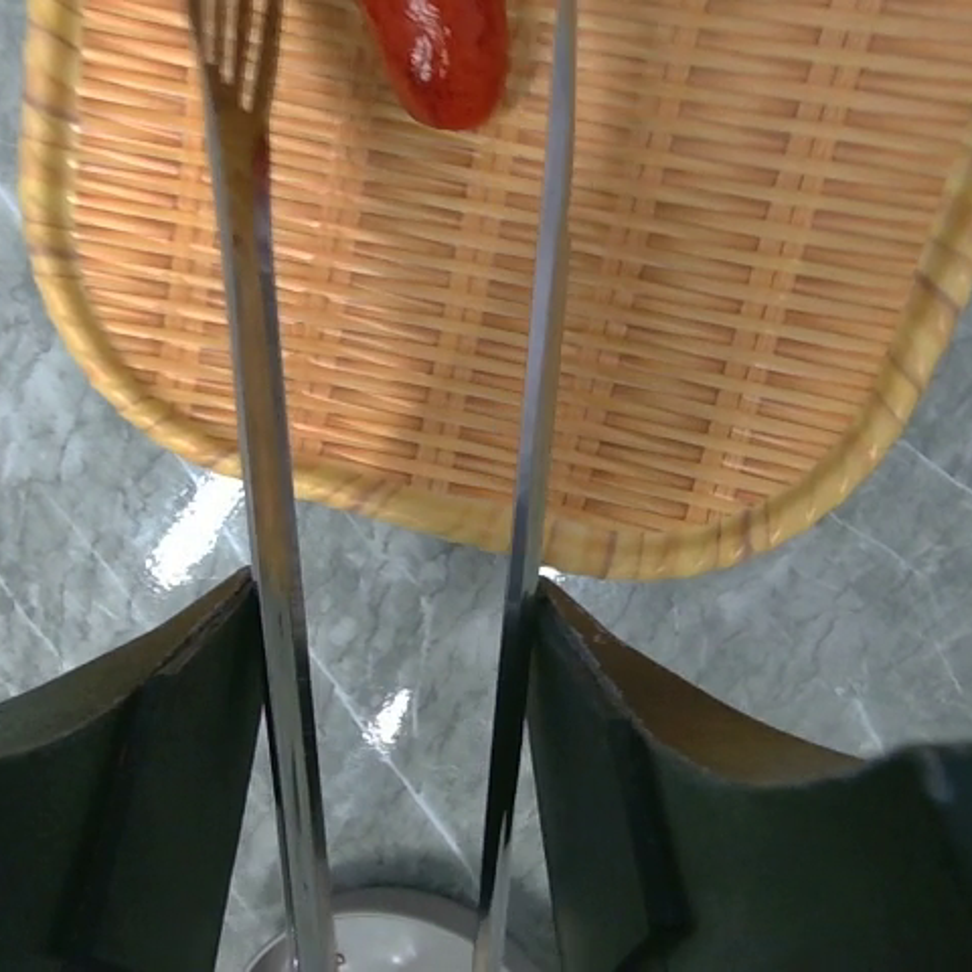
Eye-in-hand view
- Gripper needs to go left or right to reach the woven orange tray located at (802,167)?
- Right
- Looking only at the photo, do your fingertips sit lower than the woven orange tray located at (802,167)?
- Yes
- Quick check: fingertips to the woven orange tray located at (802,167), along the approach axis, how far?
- 7.4 centimetres
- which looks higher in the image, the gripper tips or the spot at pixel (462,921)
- The gripper tips
